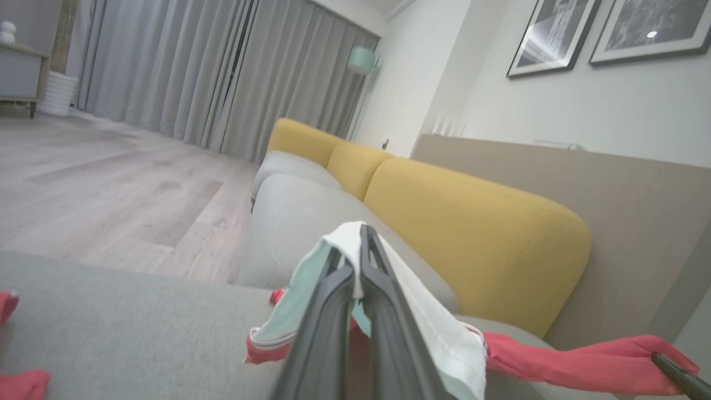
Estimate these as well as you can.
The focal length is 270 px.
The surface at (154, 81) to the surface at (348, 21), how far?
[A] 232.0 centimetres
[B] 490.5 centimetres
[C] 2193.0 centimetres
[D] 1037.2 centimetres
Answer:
[A] 232.0 centimetres
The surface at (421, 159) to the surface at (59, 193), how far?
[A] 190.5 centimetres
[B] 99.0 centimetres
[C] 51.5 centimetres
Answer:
[A] 190.5 centimetres
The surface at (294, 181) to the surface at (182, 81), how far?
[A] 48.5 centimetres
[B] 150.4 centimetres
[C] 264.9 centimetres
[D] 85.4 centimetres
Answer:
[C] 264.9 centimetres
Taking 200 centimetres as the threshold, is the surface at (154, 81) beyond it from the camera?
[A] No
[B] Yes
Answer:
[B] Yes
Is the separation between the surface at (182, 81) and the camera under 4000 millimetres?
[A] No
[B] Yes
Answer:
[B] Yes
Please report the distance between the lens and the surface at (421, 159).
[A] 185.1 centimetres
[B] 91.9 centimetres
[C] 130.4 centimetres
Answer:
[A] 185.1 centimetres
